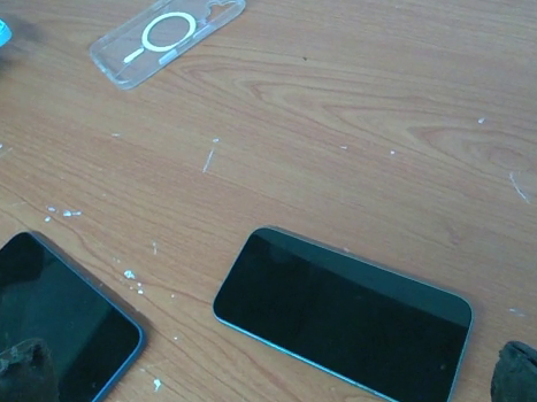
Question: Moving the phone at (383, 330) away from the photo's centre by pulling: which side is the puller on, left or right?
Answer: right

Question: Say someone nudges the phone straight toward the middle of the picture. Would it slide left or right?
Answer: left

